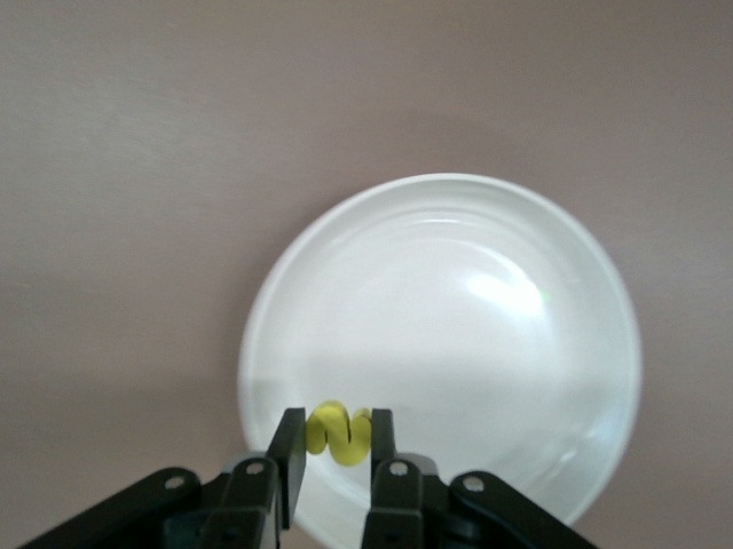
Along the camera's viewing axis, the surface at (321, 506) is 0.22 metres out.
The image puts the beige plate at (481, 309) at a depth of 0.24 metres.
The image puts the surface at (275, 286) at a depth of 0.21 metres.
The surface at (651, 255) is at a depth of 0.25 metres.
